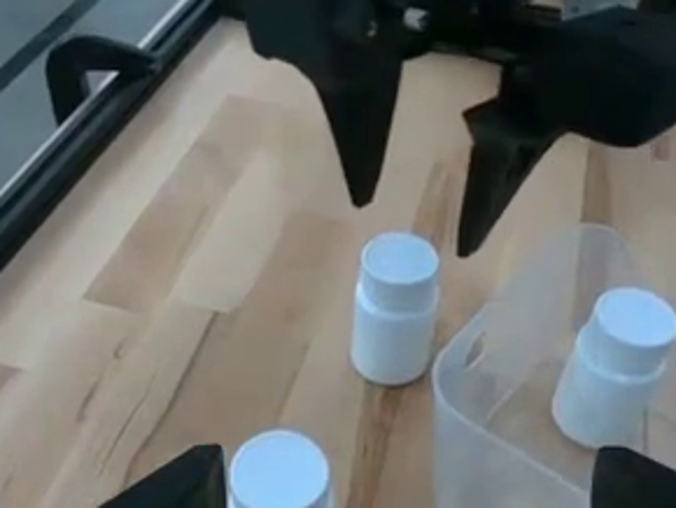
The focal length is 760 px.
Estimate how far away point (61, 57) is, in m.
0.569
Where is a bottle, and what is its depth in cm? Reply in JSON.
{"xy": [397, 292], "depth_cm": 35.2}
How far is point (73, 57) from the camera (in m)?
0.568
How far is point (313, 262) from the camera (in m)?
0.466
